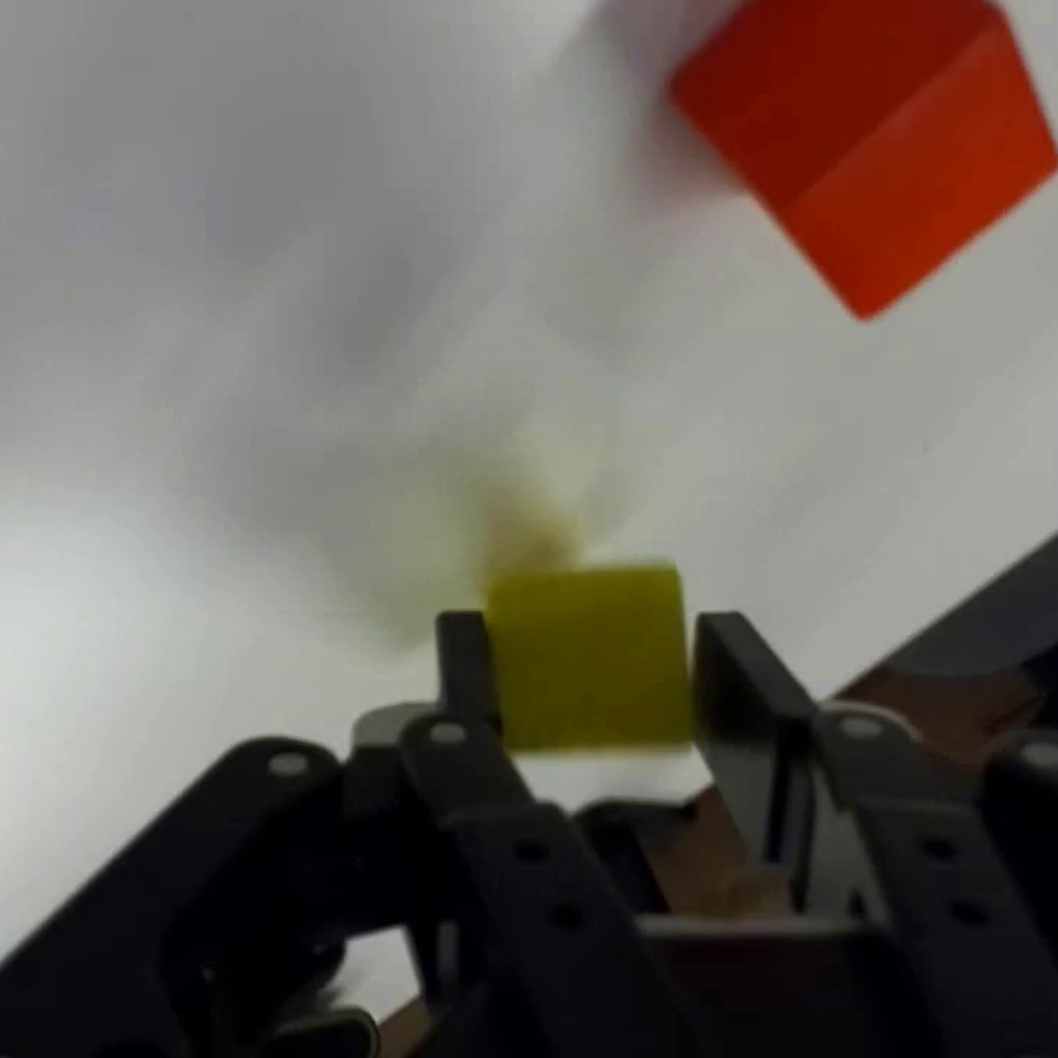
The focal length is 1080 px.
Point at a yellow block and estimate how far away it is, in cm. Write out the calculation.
Location: (587, 626)
Edges: (584, 570), (594, 749)
Span in the image = √((594 - 584)² + (749 - 570)²) = 179 px
Physical span ≈ 2.8 cm
Distance = focal length × physical span / span in the image = 1080 × 2.8 / 179 = 16.9 cm
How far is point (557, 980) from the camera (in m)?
0.080
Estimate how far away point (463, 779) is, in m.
0.116
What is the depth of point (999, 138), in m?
0.122
